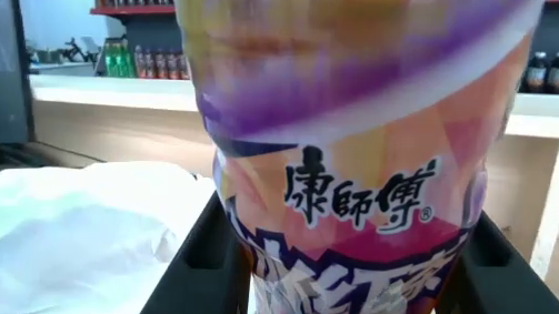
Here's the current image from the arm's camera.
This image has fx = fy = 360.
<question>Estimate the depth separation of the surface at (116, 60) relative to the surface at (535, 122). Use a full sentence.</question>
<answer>Along the depth axis, the surface at (116, 60) lies beyond the surface at (535, 122) by 1877 mm.</answer>
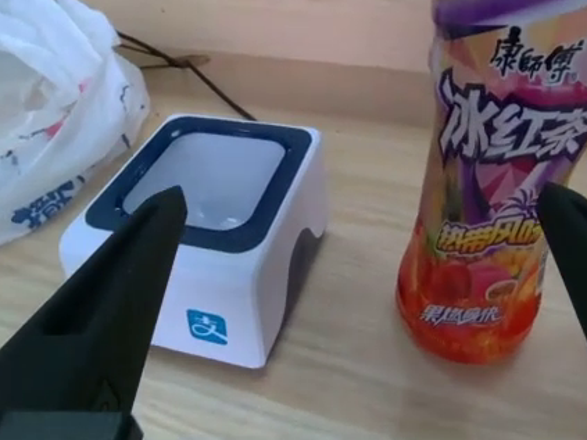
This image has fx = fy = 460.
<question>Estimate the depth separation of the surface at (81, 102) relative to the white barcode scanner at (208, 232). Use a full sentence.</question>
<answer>Along the depth axis, the surface at (81, 102) lies beyond the white barcode scanner at (208, 232) by 144 mm.</answer>
